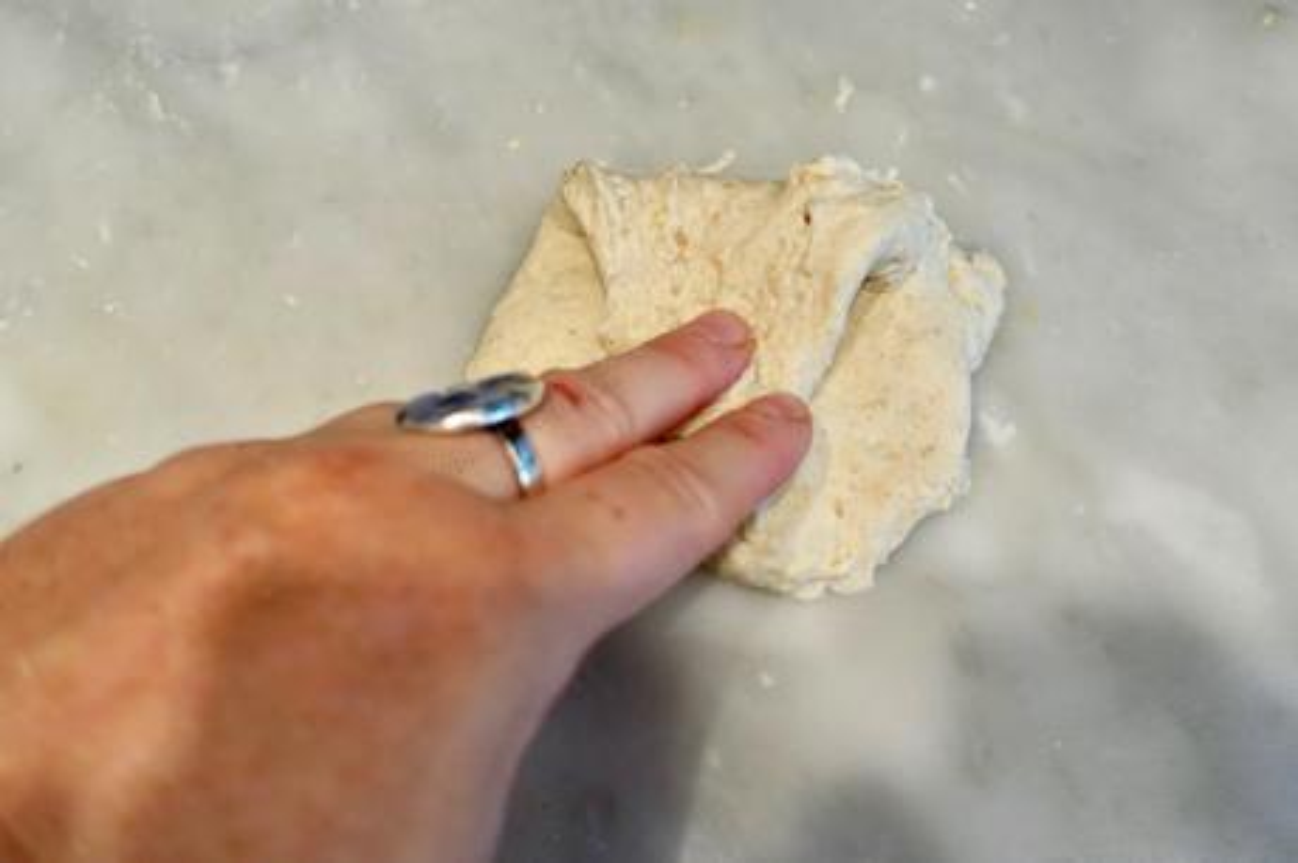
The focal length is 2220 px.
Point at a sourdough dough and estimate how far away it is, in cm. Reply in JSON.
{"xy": [814, 334], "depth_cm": 41.6}
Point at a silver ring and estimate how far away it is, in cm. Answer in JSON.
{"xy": [483, 415], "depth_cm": 36.9}
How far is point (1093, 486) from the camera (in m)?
0.448
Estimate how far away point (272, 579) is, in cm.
34.0
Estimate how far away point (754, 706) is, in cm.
43.1
